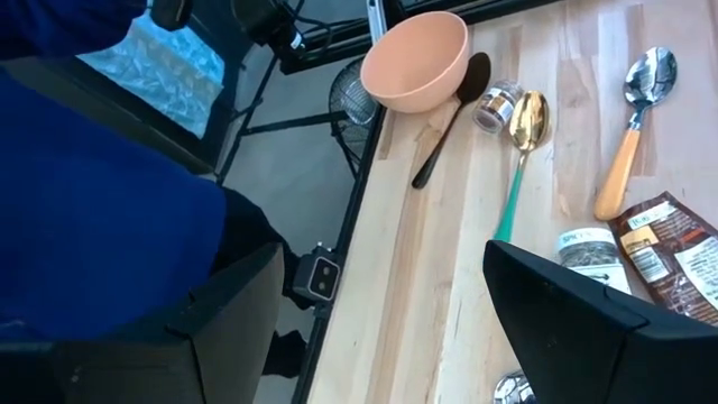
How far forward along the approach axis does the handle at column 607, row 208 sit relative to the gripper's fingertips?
About 0.214 m
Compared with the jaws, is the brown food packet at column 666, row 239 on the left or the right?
Right
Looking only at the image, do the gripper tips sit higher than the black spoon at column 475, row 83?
No
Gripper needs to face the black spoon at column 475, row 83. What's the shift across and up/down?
Right 0.145 m / up 0.029 m
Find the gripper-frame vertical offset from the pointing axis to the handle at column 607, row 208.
Down 0.069 m
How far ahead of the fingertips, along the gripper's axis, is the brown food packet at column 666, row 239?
About 0.157 m
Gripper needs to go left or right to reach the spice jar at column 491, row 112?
Right
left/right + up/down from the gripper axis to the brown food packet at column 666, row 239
Right 0.230 m / down 0.073 m
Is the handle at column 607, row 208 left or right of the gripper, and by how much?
Right 0.220 m
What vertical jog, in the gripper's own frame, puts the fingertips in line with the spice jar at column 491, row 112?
Up 0.002 m
